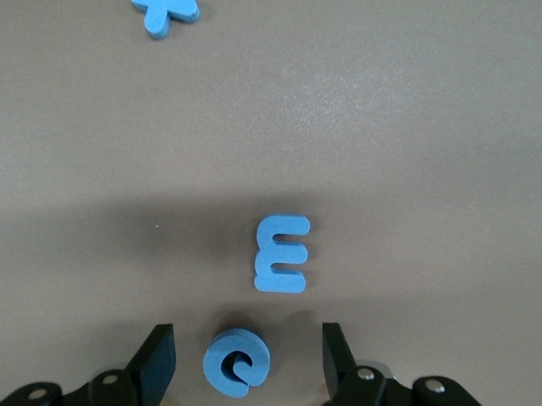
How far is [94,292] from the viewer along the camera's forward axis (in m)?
0.173

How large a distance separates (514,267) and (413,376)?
74 millimetres

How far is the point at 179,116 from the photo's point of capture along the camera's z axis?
0.537 feet

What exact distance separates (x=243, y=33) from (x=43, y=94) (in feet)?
0.314

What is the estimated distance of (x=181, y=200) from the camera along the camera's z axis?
0.168 m

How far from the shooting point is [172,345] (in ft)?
0.503

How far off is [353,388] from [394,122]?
0.115 metres

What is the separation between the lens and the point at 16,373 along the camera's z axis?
0.583 feet

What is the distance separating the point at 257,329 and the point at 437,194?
109 mm

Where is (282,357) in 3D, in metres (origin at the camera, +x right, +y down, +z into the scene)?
(0.006, 0.078, 0.177)

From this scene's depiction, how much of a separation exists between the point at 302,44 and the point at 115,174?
105 millimetres

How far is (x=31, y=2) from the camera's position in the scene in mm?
158

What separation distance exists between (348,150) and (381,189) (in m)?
0.024

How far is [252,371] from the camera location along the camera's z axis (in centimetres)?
17.3

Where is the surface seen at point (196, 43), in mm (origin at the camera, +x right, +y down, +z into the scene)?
(-33, -72, 160)

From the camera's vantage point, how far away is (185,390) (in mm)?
179

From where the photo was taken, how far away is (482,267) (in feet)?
0.565

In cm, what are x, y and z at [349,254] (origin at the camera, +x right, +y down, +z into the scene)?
(3.8, 2.5, 17.1)
